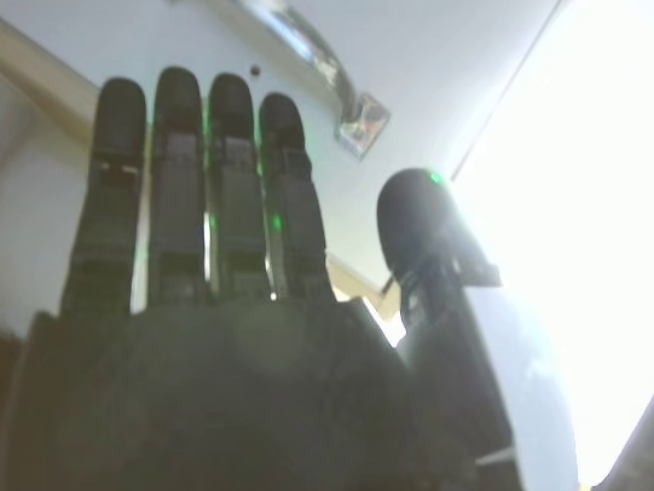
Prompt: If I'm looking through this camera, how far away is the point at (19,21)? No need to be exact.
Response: 17 centimeters

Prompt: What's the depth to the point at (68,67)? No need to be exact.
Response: 17 centimeters

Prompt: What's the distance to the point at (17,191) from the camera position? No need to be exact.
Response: 33 centimeters

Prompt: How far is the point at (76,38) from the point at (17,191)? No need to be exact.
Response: 23 centimeters

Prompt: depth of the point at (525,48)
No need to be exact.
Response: 25 centimeters

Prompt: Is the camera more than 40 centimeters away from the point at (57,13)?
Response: Nope

